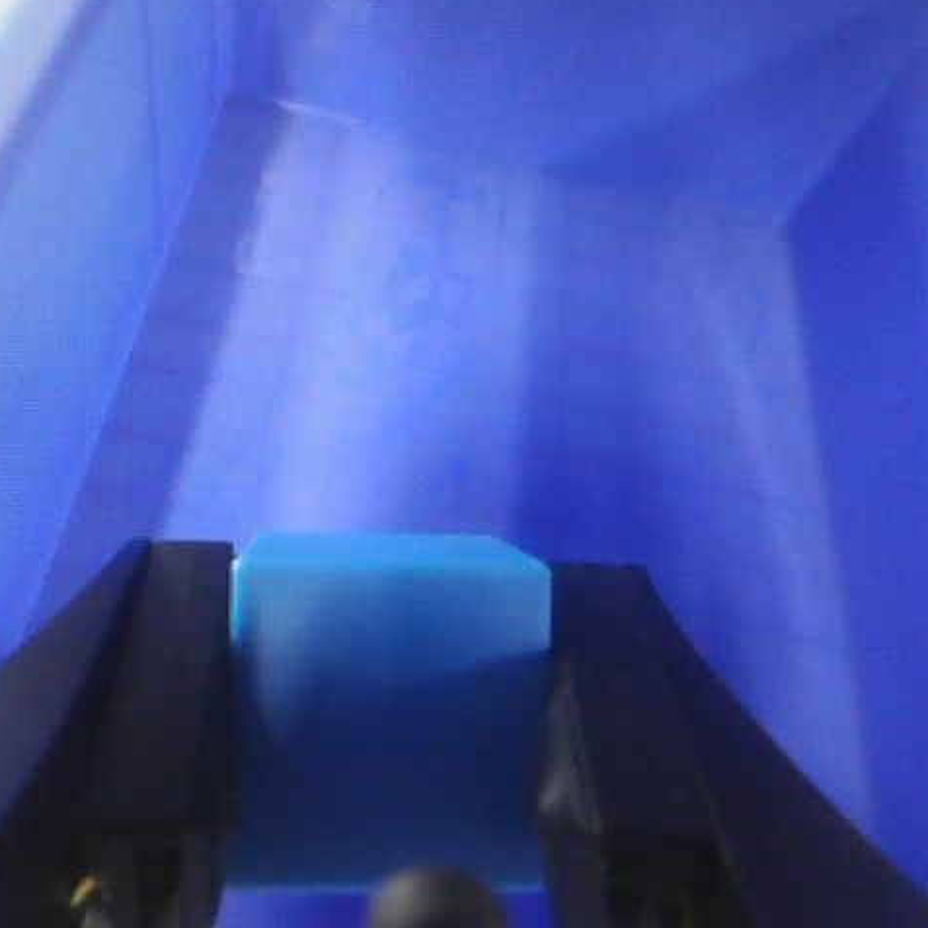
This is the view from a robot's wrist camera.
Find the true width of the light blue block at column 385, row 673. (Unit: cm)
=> 3.1cm.
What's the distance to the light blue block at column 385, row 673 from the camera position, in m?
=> 0.098m.
